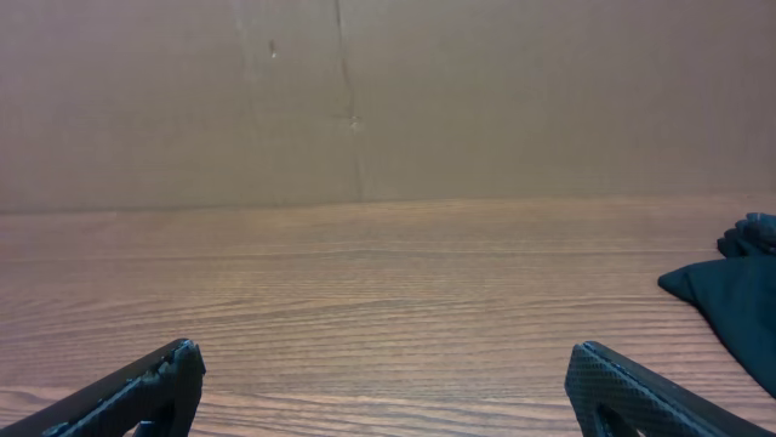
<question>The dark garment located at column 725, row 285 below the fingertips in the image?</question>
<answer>No.</answer>
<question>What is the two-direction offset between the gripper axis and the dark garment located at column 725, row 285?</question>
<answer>Move the gripper 30.9 centimetres to the right and 13.3 centimetres down.</answer>
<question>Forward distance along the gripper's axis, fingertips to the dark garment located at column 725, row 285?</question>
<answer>Something like 22.7 centimetres.</answer>
